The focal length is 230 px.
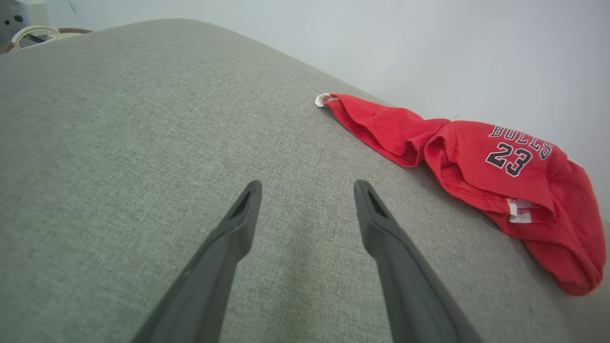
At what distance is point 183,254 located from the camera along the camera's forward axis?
0.389ft

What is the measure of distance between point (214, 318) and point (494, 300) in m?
0.195

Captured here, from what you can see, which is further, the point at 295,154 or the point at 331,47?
the point at 331,47

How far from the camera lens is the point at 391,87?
0.524 metres

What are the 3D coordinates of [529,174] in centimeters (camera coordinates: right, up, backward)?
(21.7, -0.8, -21.2)

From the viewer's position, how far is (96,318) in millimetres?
94

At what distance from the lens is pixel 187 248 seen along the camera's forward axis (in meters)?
0.121

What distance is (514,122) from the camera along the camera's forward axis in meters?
0.518

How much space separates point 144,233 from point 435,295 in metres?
0.130

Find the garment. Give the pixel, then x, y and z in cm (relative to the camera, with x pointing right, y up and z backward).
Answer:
[467, 166], at (15.5, 0.0, -21.5)

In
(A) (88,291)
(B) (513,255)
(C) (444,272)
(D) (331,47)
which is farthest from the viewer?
(D) (331,47)

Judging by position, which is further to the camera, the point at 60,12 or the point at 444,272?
the point at 60,12

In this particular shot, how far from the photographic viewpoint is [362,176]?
0.638 feet

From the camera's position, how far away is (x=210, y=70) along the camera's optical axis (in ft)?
0.774

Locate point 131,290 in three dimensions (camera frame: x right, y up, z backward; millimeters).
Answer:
(-78, -57, -104)

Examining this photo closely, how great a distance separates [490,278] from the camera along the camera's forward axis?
168 millimetres

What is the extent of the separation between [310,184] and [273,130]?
0.059 metres

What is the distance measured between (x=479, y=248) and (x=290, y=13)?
0.509m
